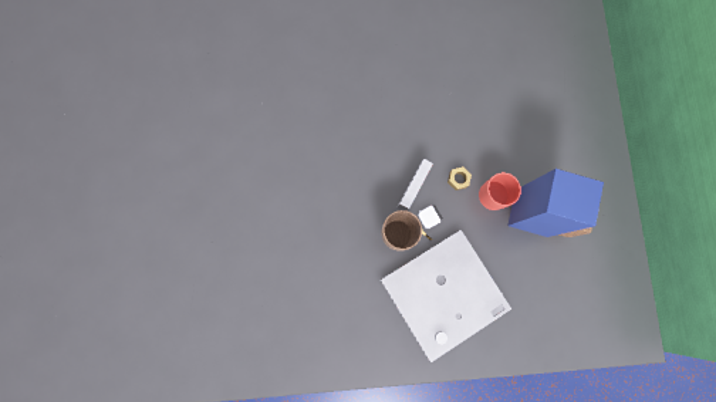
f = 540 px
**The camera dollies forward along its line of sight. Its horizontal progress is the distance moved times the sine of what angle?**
9°

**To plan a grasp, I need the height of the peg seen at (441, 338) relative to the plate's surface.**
12 millimetres

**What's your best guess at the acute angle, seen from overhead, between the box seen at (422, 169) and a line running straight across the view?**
62°

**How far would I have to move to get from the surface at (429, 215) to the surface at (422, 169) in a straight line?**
90 millimetres

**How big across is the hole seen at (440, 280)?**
19 millimetres

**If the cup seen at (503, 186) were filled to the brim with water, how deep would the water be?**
65 millimetres

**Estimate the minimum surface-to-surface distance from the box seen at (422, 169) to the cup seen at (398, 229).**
13 millimetres

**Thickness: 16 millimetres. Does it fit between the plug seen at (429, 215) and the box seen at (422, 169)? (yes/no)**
yes

